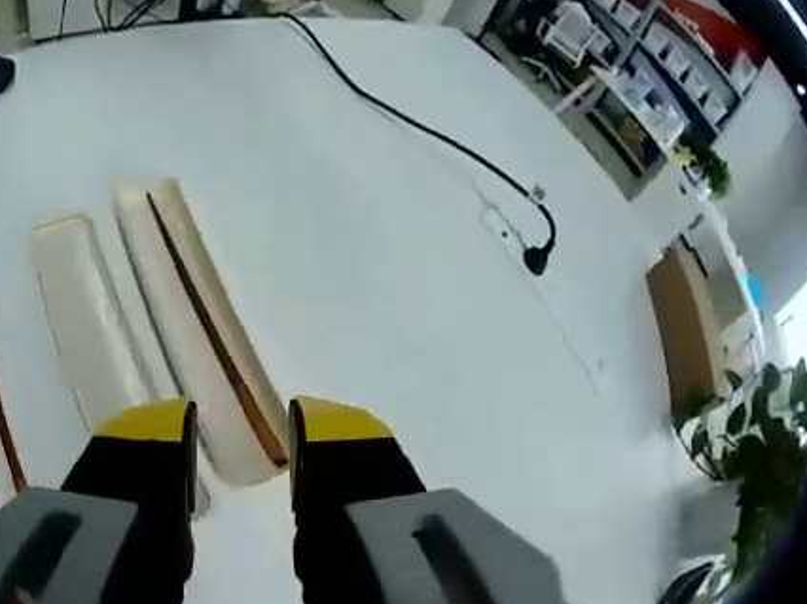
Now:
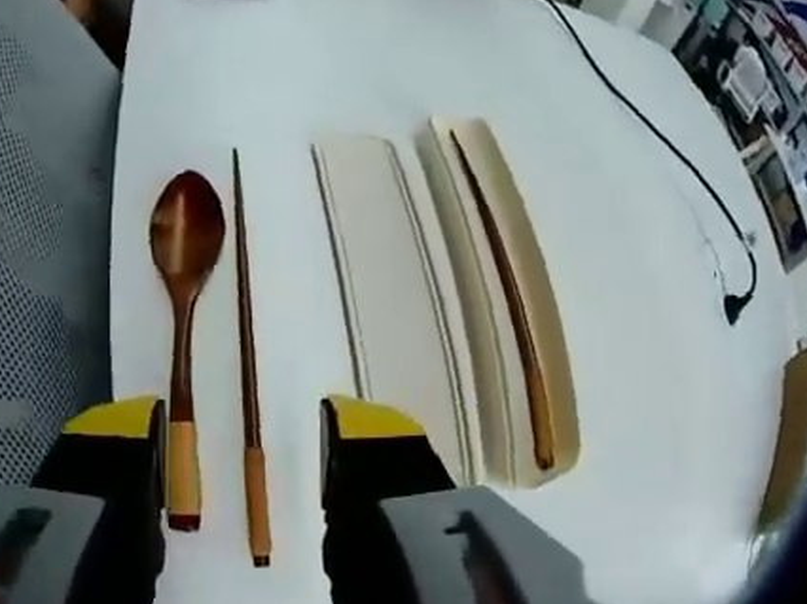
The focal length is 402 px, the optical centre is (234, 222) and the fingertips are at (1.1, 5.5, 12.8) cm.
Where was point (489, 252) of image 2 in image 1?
[184, 294]
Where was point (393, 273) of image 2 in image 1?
[95, 332]
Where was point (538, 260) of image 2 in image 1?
[224, 293]
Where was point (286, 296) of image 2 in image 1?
[18, 365]
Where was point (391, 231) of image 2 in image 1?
[89, 298]
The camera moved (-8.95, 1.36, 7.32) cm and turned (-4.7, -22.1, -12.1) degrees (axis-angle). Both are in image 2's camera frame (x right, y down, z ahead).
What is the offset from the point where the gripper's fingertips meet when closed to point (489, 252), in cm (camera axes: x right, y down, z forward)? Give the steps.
In image 1: (184, 294)
Lens distortion: too large to triangulate
Depth by eye ≈ 21.2 cm
Right of the camera ≈ 15.7 cm
Down from the camera ≈ 1.9 cm
Offset = (right, down, depth) − fingertips = (15.7, 1.9, 21.2) − (1.1, 5.5, 12.8) = (14.6, -3.6, 8.4) cm
Between the fingers? no
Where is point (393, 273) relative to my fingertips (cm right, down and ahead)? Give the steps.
In image 1: (95, 332)
Lens distortion: too large to triangulate
Depth by eye ≈ 20.9 cm
Right of the camera ≈ 8.8 cm
Down from the camera ≈ 2.8 cm
Offset = (right, down, depth) − fingertips = (8.8, 2.8, 20.9) − (1.1, 5.5, 12.8) = (7.7, -2.7, 8.1) cm
Between the fingers? no
